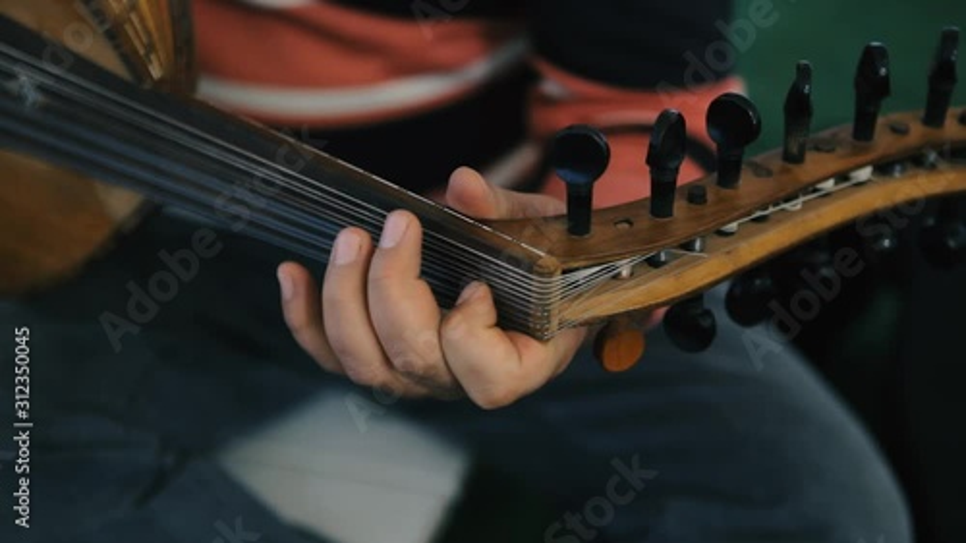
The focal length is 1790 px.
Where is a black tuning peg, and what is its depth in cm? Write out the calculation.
Position in the image: (580, 171)
Endpoints: (578, 234), (580, 124)
Apparent span = sqrt((580 - 578)^2 + (234 - 124)^2) = 110 px
Real span ≈ 4.0 cm
Depth = focal length * real span / apparent span = 1790 * 4.0 / 110 = 65.1 cm
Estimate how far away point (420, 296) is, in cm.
68.4
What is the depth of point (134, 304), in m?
0.826
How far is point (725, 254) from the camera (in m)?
0.695
